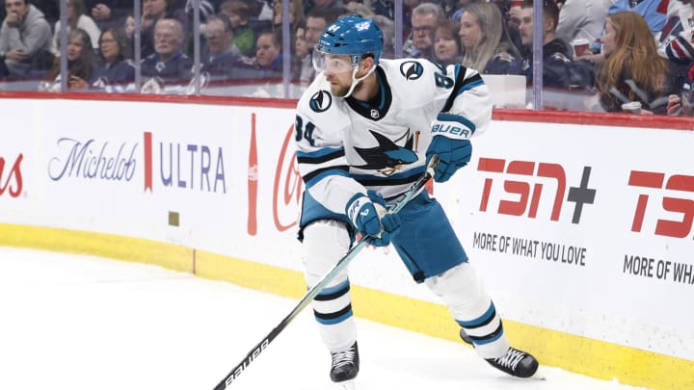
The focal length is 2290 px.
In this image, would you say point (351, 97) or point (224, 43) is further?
point (224, 43)

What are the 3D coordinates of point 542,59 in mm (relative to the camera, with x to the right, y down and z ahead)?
(734, -511, 8633)

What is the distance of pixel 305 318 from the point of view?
9819 millimetres

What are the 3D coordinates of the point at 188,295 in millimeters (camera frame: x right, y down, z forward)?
(-753, 476, 10895)

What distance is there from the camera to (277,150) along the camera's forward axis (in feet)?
35.3

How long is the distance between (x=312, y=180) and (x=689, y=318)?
1216 millimetres

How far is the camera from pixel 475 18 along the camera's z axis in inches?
360

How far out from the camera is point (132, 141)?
12.6 meters

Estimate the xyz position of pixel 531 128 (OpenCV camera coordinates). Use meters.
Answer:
(0.67, -0.24, 8.28)

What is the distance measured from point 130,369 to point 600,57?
78.6 inches

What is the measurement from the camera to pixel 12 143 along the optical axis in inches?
542

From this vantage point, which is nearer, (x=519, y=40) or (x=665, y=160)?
(x=665, y=160)

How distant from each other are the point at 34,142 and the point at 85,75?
0.54m

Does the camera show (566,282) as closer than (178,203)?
Yes

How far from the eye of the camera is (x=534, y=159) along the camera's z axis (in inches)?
323

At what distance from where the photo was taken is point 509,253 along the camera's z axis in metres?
8.31

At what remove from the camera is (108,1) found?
42.8 feet

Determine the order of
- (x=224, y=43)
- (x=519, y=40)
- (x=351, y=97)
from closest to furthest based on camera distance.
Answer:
(x=351, y=97), (x=519, y=40), (x=224, y=43)

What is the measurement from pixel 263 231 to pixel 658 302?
13.5 ft

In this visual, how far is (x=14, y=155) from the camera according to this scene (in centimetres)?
1378

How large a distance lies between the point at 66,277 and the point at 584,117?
15.2 feet

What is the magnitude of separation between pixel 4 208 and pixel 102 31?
1.41 metres

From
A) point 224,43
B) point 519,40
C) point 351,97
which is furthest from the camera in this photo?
point 224,43
